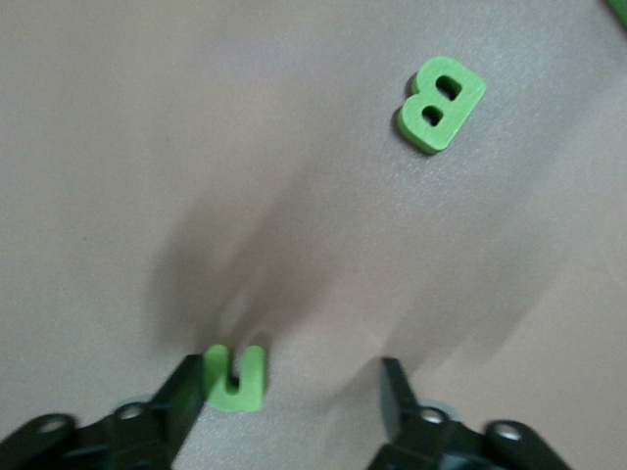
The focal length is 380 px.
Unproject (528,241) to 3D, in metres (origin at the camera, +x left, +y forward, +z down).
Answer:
(-0.084, 0.150, 0.001)

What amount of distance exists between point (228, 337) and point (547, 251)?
0.132 meters

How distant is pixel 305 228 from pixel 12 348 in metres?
0.129

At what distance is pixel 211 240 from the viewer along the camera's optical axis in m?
0.150

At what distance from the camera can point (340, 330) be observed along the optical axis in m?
0.152

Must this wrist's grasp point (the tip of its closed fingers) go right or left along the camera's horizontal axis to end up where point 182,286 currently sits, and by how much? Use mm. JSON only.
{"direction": "left", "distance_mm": 43}

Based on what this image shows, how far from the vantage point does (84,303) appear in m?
0.152

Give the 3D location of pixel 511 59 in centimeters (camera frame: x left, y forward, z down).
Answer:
(-7.5, 14.5, -7.0)

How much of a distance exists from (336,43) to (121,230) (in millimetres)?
111

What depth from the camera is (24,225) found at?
14.9cm

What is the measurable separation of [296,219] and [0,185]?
11.8cm

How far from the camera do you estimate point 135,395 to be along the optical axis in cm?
15.4

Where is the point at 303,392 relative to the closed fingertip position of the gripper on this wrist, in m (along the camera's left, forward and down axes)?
(-0.005, -0.010, 0.000)

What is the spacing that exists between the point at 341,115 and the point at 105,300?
0.391ft

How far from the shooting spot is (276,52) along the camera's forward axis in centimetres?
14.5

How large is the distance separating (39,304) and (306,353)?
109 mm

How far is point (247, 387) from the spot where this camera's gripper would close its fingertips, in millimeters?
25

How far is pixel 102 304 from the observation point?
152 mm

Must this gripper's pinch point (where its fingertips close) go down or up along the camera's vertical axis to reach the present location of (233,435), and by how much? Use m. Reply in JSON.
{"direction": "down", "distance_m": 0.019}

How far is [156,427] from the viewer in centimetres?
10.4

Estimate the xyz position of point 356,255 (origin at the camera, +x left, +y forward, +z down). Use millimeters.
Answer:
(-16, 150, 6)

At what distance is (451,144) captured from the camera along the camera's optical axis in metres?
0.147
